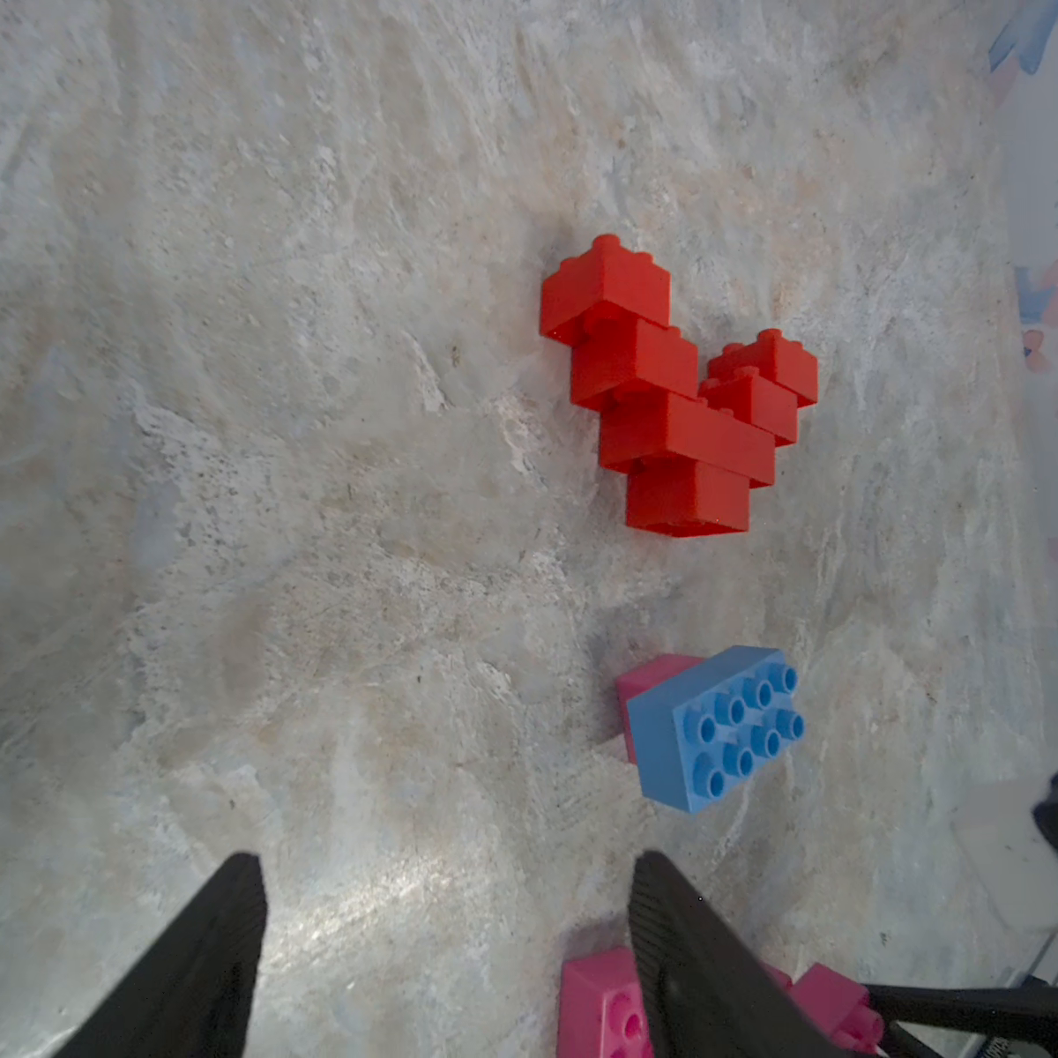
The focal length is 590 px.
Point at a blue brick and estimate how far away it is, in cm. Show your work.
Pixel: (718, 721)
Edges: (638, 768), (796, 687)
Apparent size = √((796 − 638)² + (768 − 687)²) = 178 px
Physical size ≈ 6.0 cm
Depth = focal length × physical size ÷ apparent size = 590 × 6.0 ÷ 178 = 19.9 cm
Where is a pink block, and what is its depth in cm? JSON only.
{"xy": [665, 666], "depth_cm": 21.3}
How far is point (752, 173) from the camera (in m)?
0.279
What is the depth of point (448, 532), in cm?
17.8
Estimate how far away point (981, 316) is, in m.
0.426
